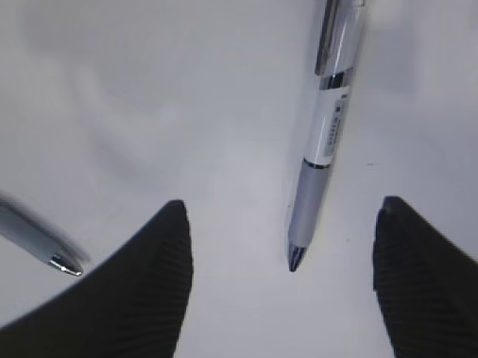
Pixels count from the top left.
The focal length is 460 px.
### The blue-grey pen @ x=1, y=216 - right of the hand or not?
No.

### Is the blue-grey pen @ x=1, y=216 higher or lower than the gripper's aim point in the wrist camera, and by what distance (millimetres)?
72 mm down.

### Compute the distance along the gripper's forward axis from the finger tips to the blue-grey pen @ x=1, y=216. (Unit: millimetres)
98 mm.

